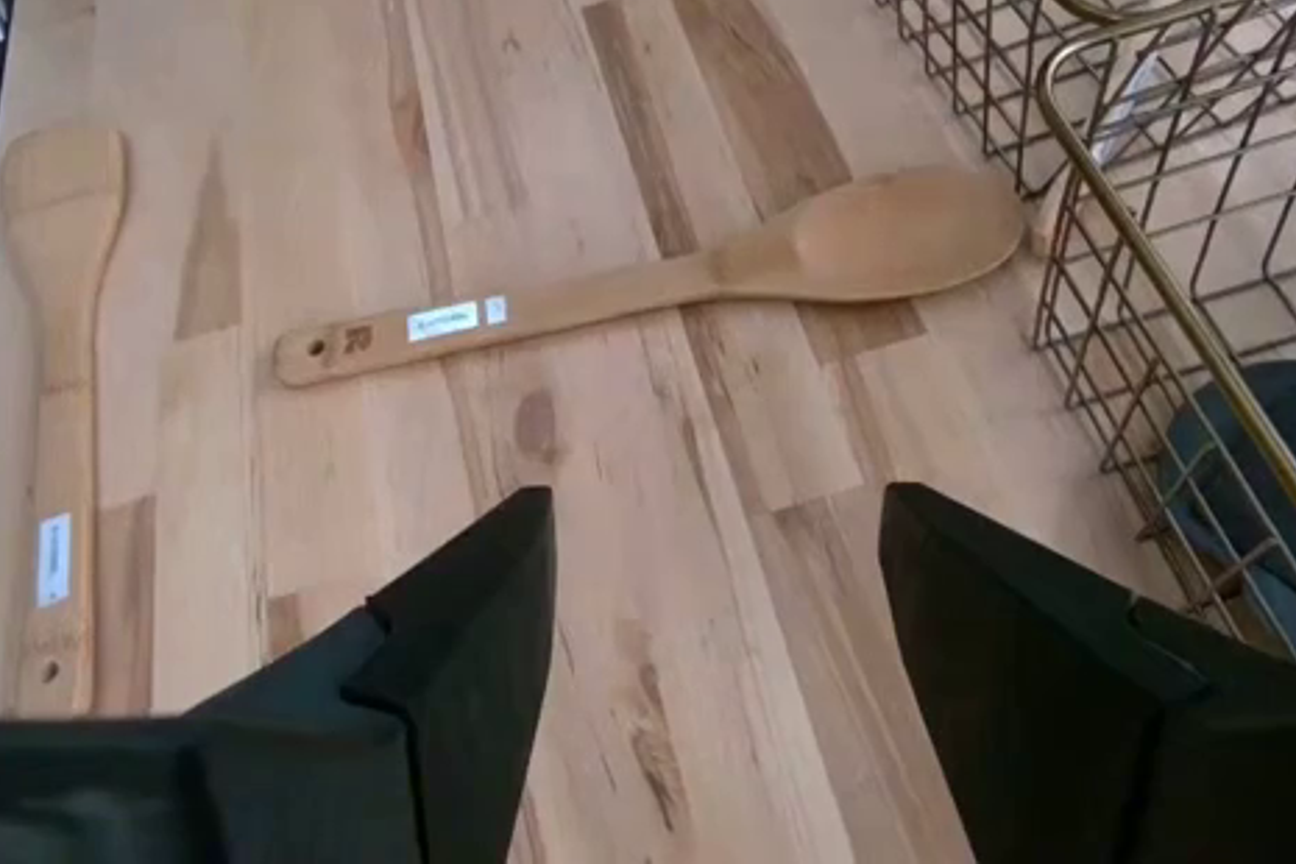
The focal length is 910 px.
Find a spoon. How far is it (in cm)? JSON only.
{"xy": [659, 280], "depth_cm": 36.7}
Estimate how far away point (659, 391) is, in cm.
34.6
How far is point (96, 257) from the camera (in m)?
0.414
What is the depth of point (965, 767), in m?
0.085
